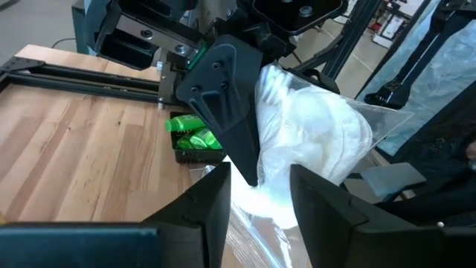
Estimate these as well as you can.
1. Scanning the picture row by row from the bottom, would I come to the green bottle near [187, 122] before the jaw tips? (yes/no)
No.
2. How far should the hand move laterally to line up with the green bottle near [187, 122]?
111 mm left, more or less.
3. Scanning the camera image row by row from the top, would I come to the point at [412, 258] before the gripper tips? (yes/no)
No.
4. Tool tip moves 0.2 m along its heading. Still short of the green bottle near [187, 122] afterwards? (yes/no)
Yes.
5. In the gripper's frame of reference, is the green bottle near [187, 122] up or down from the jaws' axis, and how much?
Go 79 mm down.
